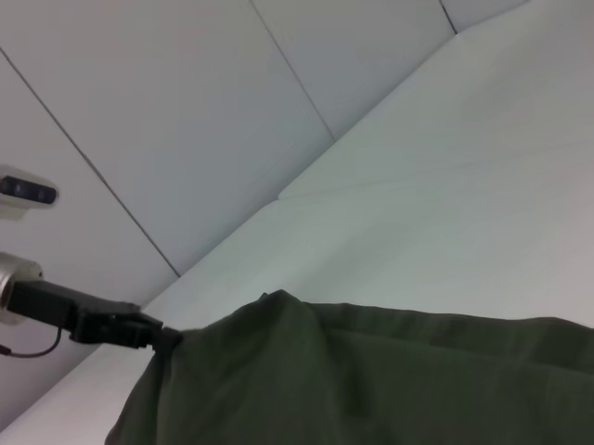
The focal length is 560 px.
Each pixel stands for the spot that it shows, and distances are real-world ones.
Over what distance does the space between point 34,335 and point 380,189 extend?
0.524 m

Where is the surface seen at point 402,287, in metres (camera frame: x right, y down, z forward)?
(0.080, 0.050, 0.451)

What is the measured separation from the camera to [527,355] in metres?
0.304

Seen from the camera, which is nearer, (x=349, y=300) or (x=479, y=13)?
(x=349, y=300)

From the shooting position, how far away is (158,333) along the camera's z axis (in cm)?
51.0

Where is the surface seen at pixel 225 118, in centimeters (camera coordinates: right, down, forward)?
(-12.9, -18.0, 94.2)

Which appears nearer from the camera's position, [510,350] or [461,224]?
[510,350]

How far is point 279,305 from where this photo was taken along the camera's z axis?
50.1cm

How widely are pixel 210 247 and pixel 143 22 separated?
0.364 m

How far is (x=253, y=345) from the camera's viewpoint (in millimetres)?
476

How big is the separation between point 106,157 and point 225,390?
1.716ft

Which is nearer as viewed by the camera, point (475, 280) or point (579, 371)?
point (579, 371)

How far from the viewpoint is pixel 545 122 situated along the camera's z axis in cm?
57.2

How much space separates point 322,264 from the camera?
58.8cm

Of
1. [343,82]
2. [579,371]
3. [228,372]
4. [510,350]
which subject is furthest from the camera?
[343,82]

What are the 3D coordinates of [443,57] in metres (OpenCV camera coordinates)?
(0.271, -0.323, 1.088)

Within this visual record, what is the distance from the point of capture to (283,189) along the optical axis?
0.979 metres

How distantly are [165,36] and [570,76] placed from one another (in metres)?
0.588

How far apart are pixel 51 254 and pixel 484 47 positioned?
30.11 inches

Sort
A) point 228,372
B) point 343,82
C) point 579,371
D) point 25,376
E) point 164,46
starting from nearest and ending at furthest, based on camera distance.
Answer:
point 579,371
point 228,372
point 25,376
point 164,46
point 343,82

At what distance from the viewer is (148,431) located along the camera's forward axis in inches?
17.94

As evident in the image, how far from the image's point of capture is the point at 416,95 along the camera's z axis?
97.3cm

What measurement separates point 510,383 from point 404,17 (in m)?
0.982
